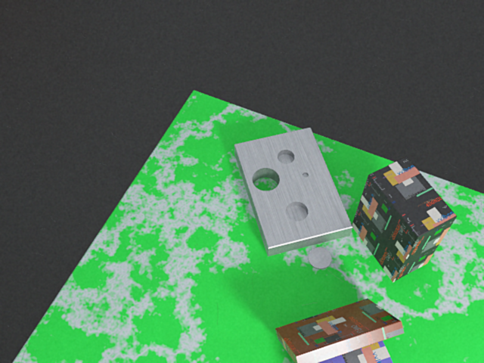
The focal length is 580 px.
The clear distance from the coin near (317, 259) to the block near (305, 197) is 0.2 in.
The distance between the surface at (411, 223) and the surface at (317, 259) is 5.0 in.
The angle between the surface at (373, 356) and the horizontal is 0°.
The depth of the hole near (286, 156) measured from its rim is 0.4 in.
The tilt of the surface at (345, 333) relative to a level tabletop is 51°.
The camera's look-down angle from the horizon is 58°.
